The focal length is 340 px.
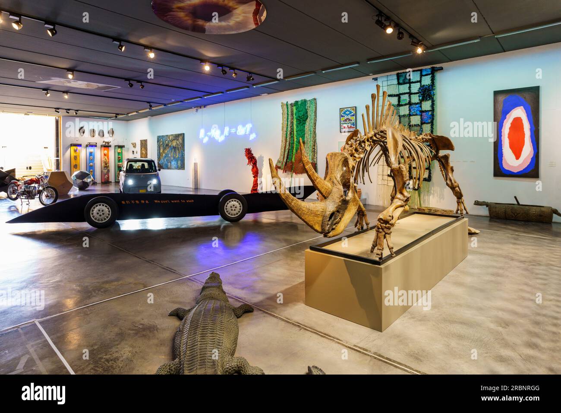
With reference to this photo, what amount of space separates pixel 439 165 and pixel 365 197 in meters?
4.85

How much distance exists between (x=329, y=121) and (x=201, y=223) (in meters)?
5.53

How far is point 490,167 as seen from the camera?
812 cm

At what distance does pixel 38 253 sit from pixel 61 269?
1144 mm

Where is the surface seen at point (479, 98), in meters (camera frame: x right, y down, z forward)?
(4.83, -2.61, 8.19)

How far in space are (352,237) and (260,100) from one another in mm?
10198

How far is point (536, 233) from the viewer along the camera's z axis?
6.28 metres

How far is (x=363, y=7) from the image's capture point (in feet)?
18.5

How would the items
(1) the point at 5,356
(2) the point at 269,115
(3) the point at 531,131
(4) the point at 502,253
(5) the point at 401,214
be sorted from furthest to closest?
(2) the point at 269,115, (3) the point at 531,131, (5) the point at 401,214, (4) the point at 502,253, (1) the point at 5,356

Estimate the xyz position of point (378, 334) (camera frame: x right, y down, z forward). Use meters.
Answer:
(0.80, 1.04, 2.75)

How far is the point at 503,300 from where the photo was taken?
3.40 meters

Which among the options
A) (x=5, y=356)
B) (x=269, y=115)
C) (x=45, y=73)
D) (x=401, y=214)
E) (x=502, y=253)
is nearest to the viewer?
(x=5, y=356)

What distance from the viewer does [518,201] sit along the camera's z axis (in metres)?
7.70

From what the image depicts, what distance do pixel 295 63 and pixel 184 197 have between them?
4570 millimetres

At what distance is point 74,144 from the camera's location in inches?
717

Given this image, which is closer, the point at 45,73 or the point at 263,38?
the point at 263,38

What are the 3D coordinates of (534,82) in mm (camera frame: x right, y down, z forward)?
(5605, -2743, 7457)

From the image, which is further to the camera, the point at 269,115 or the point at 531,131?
the point at 269,115

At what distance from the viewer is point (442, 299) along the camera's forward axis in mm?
3414

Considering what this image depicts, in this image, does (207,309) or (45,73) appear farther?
(45,73)

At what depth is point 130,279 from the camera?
4062 millimetres

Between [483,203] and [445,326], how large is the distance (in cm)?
646

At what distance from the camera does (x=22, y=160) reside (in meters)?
17.4
